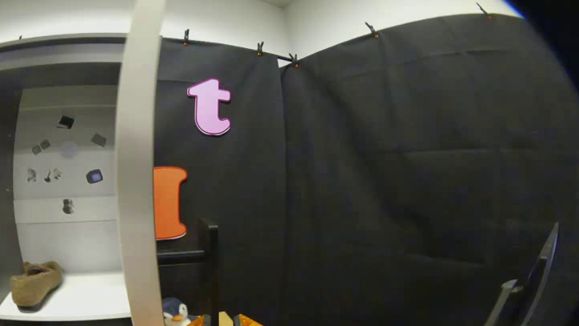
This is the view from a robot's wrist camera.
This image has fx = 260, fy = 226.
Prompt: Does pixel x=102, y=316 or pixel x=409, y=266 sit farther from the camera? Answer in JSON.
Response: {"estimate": "pixel x=409, y=266"}

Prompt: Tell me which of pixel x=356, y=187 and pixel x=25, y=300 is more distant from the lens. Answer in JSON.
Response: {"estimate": "pixel x=356, y=187"}

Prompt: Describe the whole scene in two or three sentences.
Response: Black fabric sheets are clipped up along the walls as a backdrop, with a pink letter and an orange letter-like shape in front of them. On the left is a pale, open shelving unit holding a brown shoe or slipper, with several small dark pictures or stickers on its back panel. A few partly visible objects sit along the bottom edge, including something orange.

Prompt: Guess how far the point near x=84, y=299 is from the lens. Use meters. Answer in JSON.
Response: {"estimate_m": 0.329}

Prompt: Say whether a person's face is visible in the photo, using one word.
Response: No

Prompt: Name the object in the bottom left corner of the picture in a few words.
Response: A brown shoe or slipper

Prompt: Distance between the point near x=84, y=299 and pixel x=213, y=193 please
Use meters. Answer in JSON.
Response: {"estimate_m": 0.703}

